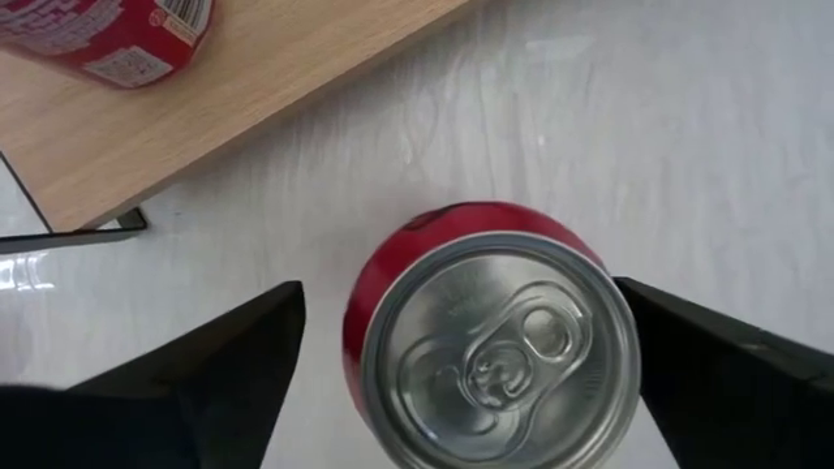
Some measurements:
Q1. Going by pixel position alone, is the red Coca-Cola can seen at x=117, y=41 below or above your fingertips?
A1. above

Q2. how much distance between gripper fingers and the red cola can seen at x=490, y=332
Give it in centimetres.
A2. ~2.8 centimetres

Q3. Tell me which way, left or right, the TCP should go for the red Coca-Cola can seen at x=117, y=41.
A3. left

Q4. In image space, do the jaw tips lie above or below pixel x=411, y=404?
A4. above

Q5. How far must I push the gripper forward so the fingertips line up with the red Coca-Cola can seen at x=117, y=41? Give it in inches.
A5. ~1.0 inches

